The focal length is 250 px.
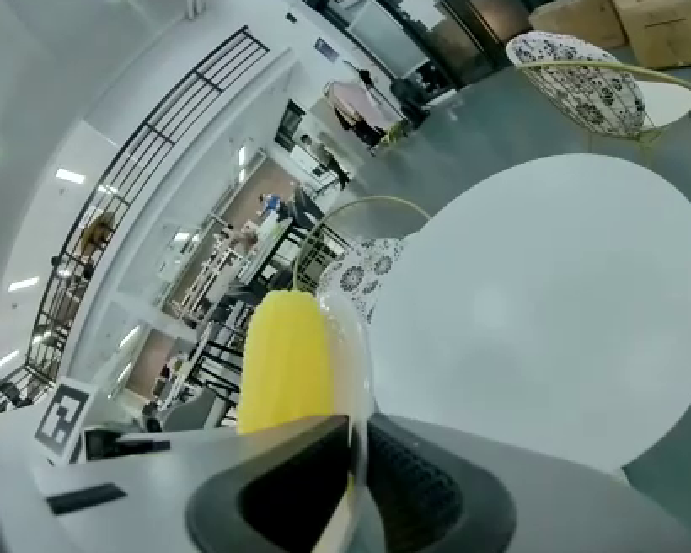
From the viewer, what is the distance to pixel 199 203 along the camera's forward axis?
4330 mm

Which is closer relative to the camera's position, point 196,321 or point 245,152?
point 196,321

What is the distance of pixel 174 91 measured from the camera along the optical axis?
344.1cm

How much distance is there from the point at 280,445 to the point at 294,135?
18.780 ft

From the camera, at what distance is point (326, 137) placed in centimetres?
474.6

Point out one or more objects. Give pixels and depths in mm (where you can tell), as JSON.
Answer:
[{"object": "table", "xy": [567, 290], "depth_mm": 223}, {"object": "corn", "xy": [282, 359], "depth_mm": 122}, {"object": "plate", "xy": [356, 359]}]

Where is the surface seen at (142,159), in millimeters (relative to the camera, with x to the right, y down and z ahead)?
(-3367, -1972, 3466)

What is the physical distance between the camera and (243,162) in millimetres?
4691

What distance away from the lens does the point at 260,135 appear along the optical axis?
4.780 m

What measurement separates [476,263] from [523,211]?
11.3cm

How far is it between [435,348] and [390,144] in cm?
441.0

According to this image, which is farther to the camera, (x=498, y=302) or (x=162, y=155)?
(x=162, y=155)

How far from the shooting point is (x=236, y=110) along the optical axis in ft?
12.552

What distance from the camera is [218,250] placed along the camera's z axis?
4206mm

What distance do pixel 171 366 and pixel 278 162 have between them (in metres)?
4.177

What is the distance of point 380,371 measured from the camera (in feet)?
1.237

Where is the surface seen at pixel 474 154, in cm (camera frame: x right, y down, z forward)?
(115.2, -113.0, 205.0)

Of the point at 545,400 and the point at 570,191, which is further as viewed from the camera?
the point at 570,191
